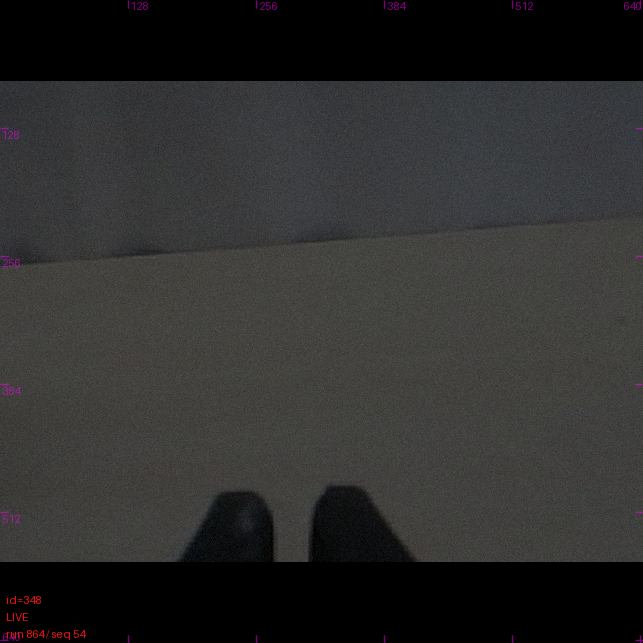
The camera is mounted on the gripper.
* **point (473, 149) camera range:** 702 millimeters
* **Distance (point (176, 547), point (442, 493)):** 118 millimeters
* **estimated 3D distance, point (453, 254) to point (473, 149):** 70 millimeters
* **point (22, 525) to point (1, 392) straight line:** 123 millimeters
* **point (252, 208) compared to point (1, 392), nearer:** Point (1, 392)
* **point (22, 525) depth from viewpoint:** 463 millimeters
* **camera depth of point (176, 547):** 446 millimeters
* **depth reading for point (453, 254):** 693 millimeters
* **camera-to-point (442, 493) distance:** 472 millimeters
